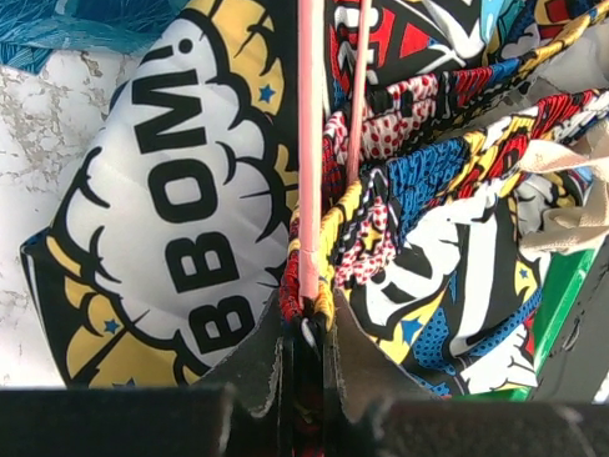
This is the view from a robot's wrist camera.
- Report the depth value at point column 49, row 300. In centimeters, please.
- 17.8 centimeters
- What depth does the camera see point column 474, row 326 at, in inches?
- 8.9 inches
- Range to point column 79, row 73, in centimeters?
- 27.6 centimeters
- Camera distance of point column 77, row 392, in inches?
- 1.4 inches
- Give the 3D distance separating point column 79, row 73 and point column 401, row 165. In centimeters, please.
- 21.5 centimeters
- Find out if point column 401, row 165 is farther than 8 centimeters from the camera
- Yes
